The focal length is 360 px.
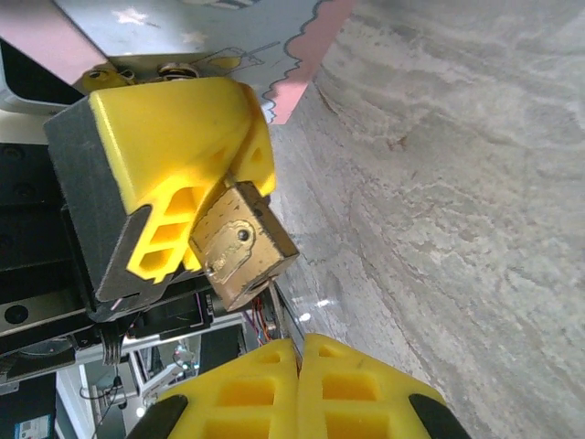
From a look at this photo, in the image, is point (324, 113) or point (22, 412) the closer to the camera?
point (324, 113)

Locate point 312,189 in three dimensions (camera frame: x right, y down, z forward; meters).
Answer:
(0.011, -0.018, 0.211)

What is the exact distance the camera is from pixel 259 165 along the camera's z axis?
0.354 ft

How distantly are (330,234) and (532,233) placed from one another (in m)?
0.123

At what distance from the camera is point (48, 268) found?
4.83 inches

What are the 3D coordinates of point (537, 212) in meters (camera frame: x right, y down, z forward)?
(0.052, -0.002, 0.076)

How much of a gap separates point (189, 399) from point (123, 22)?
0.259 feet

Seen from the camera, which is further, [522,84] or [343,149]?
[343,149]

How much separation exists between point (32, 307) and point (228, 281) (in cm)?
6.8

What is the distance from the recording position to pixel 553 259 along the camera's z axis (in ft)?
0.244

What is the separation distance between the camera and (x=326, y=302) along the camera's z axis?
0.223 metres

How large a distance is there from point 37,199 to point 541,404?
0.158 meters

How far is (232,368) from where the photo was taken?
74 mm

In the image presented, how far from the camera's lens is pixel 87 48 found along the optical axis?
8.6cm

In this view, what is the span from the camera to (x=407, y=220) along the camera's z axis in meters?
0.123

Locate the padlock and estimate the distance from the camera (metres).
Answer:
(245,245), 0.096 metres

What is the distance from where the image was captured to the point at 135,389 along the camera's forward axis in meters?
0.896

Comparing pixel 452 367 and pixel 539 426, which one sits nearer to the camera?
pixel 539 426
